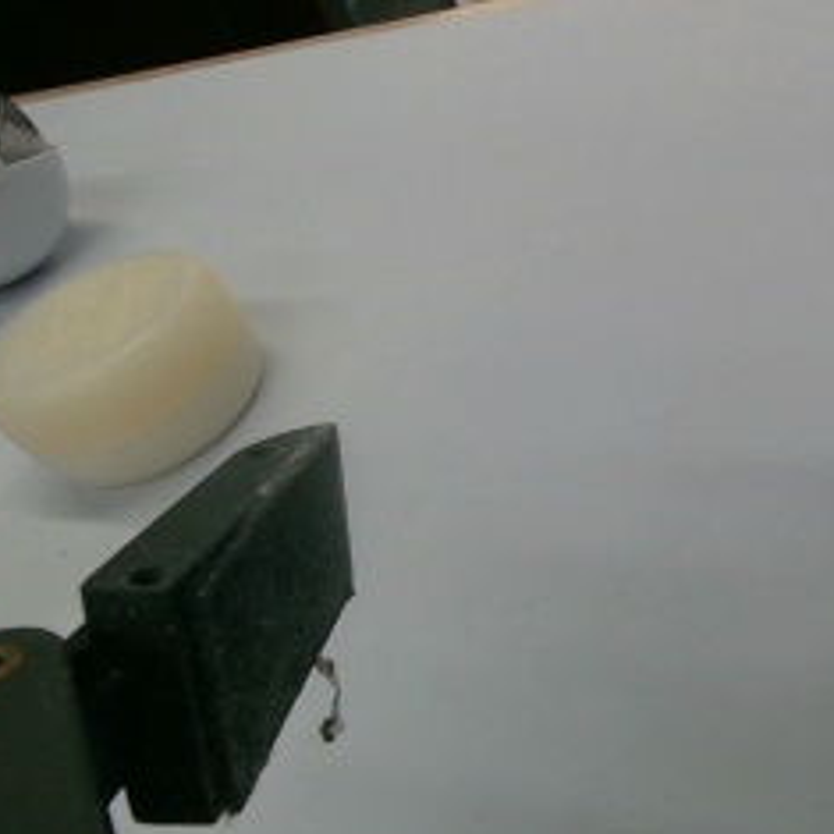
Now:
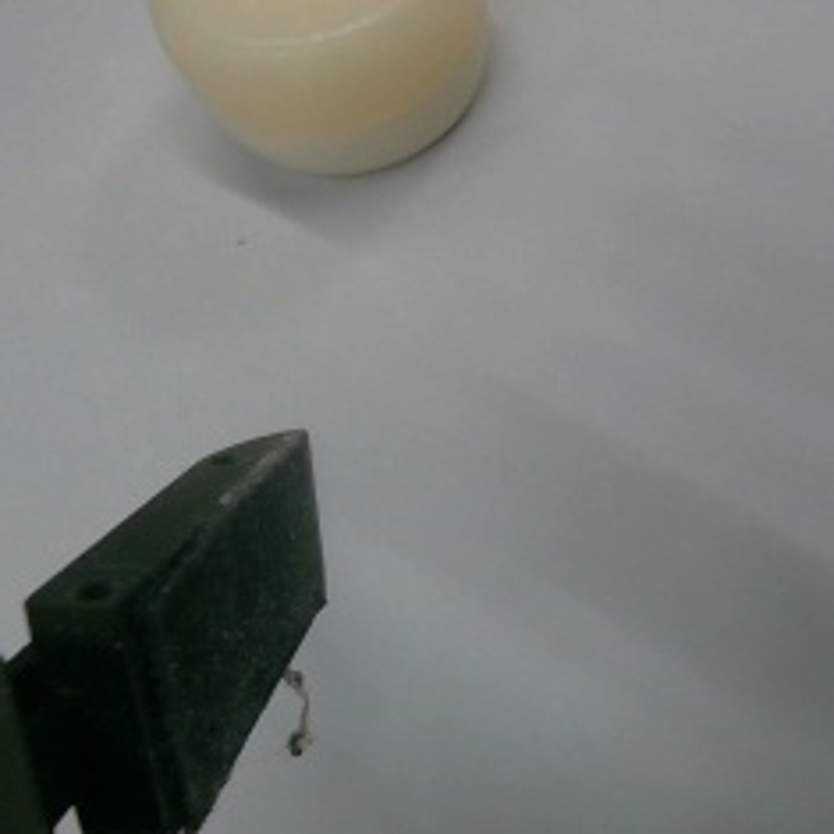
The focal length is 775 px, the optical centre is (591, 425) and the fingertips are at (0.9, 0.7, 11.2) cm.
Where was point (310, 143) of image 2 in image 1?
[117, 445]
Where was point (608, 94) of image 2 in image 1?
[361, 357]
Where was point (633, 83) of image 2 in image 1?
[379, 345]
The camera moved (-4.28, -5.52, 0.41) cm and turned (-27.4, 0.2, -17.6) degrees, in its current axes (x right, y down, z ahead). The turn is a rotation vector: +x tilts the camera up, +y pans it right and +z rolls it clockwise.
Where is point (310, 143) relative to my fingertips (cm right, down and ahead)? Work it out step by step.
Match in image 1: (117, 445)
Lens distortion: small
Without the rotation = (117, 445) rotated by (27.4, -0.2, 17.6) degrees = (117, -127)
Shift in y = -127 - 143 = -270 px
Pixels from centre = -127 - 425 = -552 px
Depth = (focal length * move down - pixels from centre * move ahead) / shift = (775 * (-5.52) - (-552) * 0.41) / (-270) = (-4278 - (-226.32)) / (-270) = -4051.68 / (-270) = 15.0 cm
Right of the camera = (x - centre x) * depth / focal length = (310 - 591) * 15.0 / 775 = -5.4 cm
Down from the camera = (y - centre y) * depth / focal length = (143 - 425) * 15.0 / 775 = -5.5 cm
Offset = (right, down, depth) - fingertips = (-5.4, -5.5, 15.0) - (0.9, 0.7, 11.2) = (-6.3, -6.2, 3.8) cm
Is that point where the fingertips would close? no
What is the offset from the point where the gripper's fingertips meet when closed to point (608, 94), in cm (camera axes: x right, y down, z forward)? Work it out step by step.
Match in image 1: (361, 357)
Lens distortion: small
Without the rotation = (361, 357) rotated by (27.4, -0.2, 17.6) degrees = (414, -150)
Shift in y = -150 - 94 = -244 px
Pixels from centre = -150 - 425 = -575 px
Depth = (focal length * move down - pixels from centre * move ahead) / shift = (775 * (-5.52) - (-575) * 0.41) / (-244) = (-4278 - (-235.75)) / (-244) = -4042.25 / (-244) = 16.6 cm
Right of the camera = (x - centre x) * depth / focal length = (608 - 591) * 16.6 / 775 = 0.4 cm
Down from the camera = (y - centre y) * depth / focal length = (94 - 425) * 16.6 / 775 = -7.1 cm
Offset = (right, down, depth) - fingertips = (0.4, -7.1, 16.6) - (0.9, 0.7, 11.2) = (-0.5, -7.8, 5.4) cm
Is that point where the fingertips would close? no
